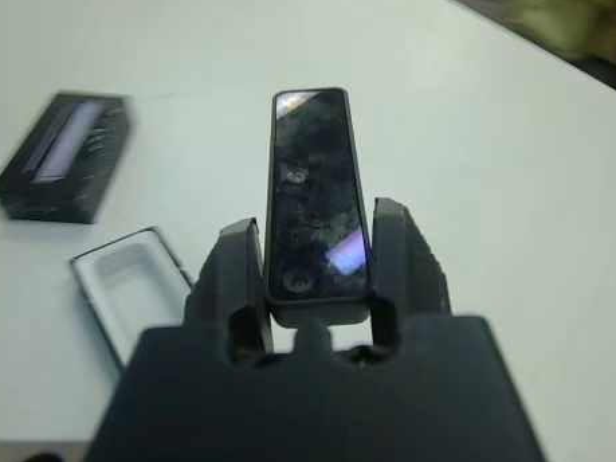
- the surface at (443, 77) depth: 46.7 cm
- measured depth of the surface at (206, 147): 33.2 cm
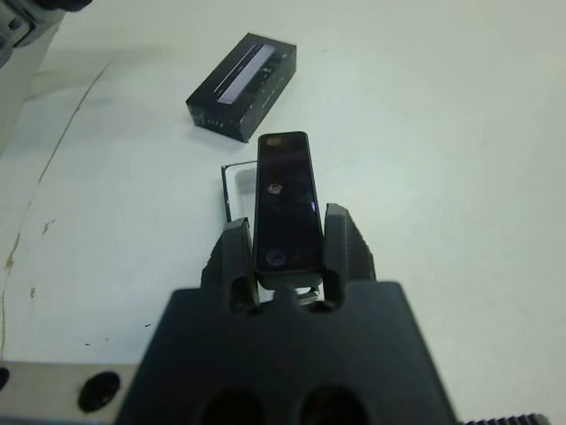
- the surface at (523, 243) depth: 20.0 cm
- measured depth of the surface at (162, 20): 31.9 cm
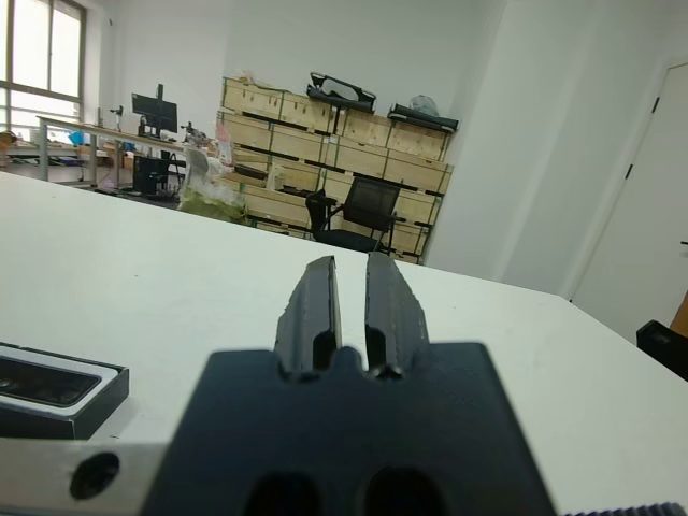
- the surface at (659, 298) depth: 187.9 cm
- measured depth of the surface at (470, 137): 249.1 cm
